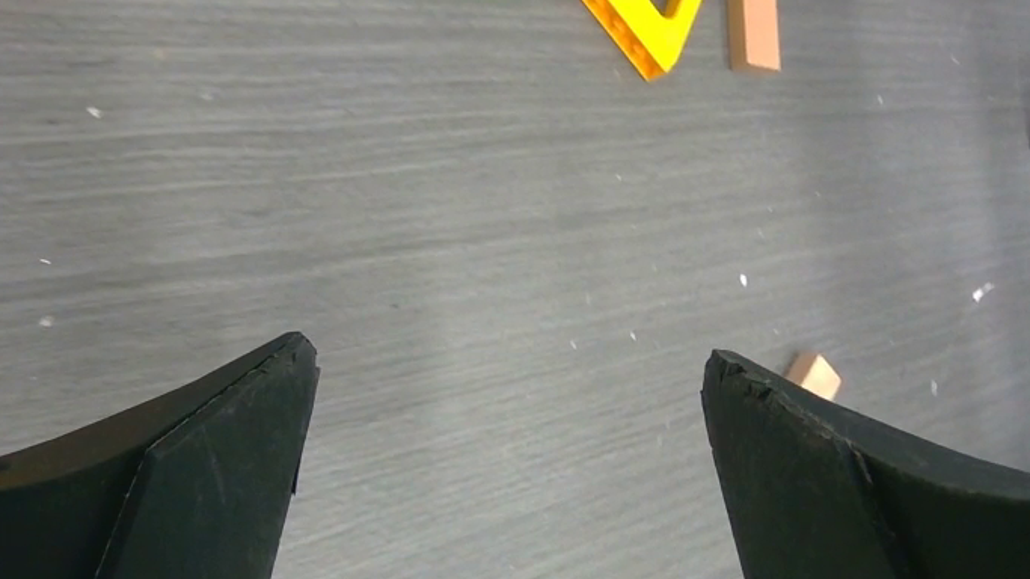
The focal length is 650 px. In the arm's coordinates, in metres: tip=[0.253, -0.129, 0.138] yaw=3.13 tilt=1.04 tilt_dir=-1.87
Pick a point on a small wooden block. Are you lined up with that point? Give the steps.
Small wooden block: pixel (816, 370)
Going straight down, the gripper lands at: (372, 356)
Gap right in the picture ~ 0.245 m
Gap up in the picture ~ -0.008 m
Picture right, in the arm's axes = (cos(yaw), sin(yaw)) = (cos(3.13), sin(3.13)) = (-1.000, 0.012)
Picture up, in the arm's axes = (-sin(yaw), cos(yaw)) = (-0.012, -1.000)
Move = gap right * picture right + gap up * picture up = 0.245 * (-1.000, 0.012) + (-0.008) * (-0.012, -1.000) = (-0.245, 0.011) m
New position = tip + move = (0.253, -0.129) + (-0.245, 0.011) = (0.008, -0.118) m
Distance to move = sqrt((-0.245)**2 + 0.011**2) = 0.245 m
Lined up (within 0.02 m)? 0.245 >= 0.02, so no
